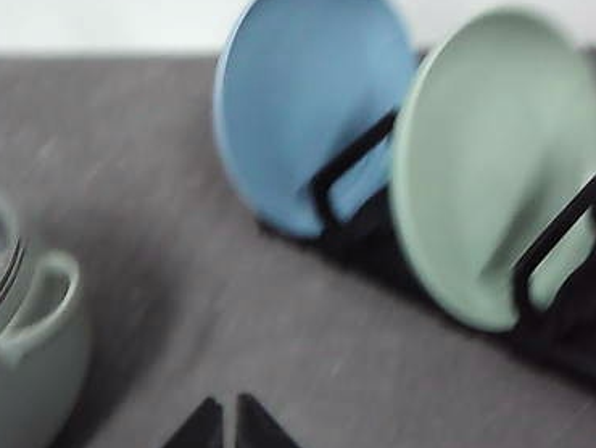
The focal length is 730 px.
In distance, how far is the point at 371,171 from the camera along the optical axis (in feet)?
1.965

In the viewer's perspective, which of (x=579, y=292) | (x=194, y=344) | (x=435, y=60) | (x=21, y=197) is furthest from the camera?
(x=21, y=197)

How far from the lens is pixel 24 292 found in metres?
0.424

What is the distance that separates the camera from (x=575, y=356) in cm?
45.6

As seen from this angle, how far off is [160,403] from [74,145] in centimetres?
36.1

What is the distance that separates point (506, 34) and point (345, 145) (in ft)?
0.530

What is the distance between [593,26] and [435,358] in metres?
0.399

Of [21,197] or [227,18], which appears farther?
[227,18]

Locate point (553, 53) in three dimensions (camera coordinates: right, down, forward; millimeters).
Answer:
(163, -109, 492)

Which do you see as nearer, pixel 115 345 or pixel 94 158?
pixel 115 345

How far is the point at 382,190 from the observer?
0.589 meters

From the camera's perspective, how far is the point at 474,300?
0.465 meters

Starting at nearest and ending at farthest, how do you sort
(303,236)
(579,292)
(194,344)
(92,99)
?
(579,292)
(194,344)
(303,236)
(92,99)

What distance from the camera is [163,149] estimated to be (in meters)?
0.724

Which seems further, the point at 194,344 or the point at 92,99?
the point at 92,99

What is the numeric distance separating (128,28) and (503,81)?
53.9cm

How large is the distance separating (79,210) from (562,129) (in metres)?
0.418

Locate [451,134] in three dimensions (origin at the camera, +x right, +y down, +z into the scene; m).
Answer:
(0.093, -0.054, 0.459)

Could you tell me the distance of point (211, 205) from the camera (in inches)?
25.47

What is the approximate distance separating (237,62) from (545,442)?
308 mm

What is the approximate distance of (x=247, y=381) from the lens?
0.502m

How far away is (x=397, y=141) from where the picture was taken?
1.343 ft

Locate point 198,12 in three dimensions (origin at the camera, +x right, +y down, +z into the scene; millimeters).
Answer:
(-113, -242, 832)
